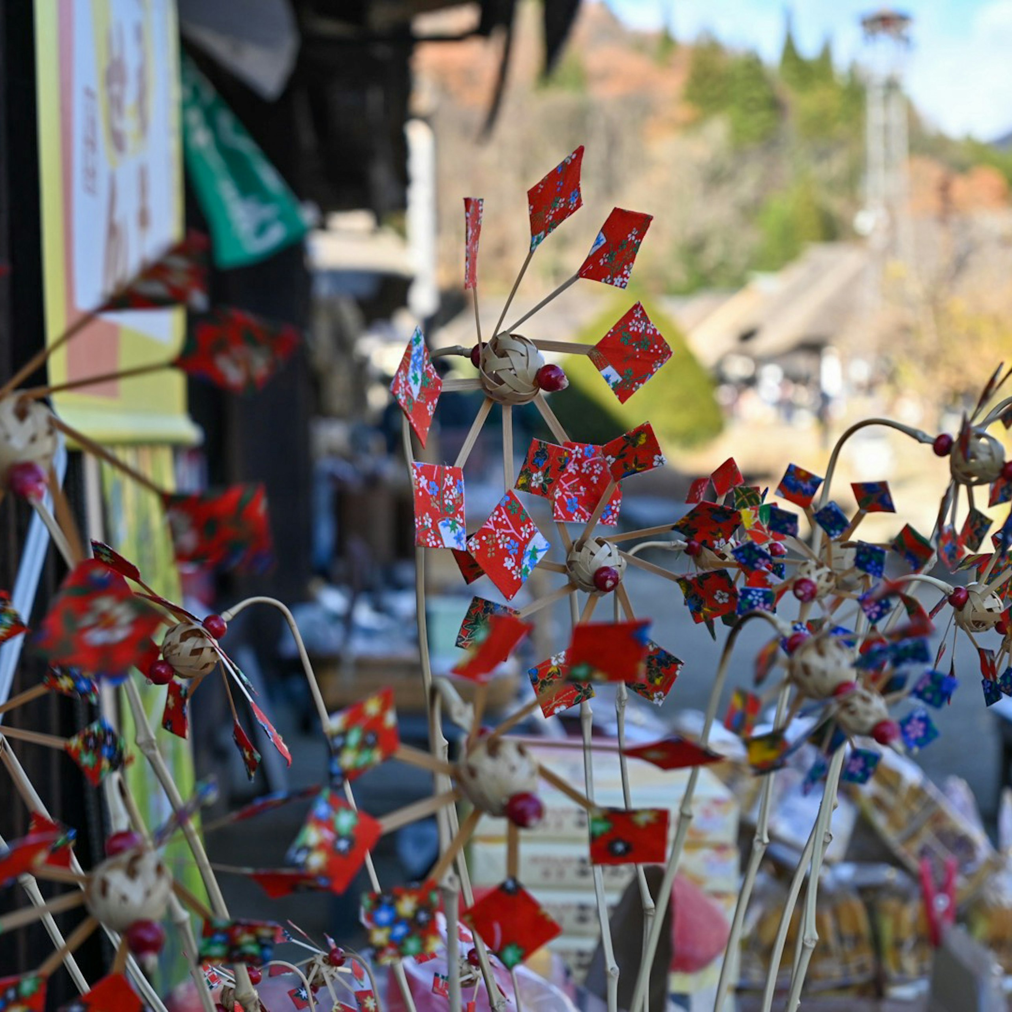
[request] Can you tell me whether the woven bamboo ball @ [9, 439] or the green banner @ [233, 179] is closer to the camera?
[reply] the woven bamboo ball
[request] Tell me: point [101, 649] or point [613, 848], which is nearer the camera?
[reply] point [101, 649]
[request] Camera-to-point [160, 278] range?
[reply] approx. 488 mm
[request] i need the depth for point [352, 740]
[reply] approx. 496 mm
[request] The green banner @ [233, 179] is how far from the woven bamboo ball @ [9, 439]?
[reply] approx. 2727 mm
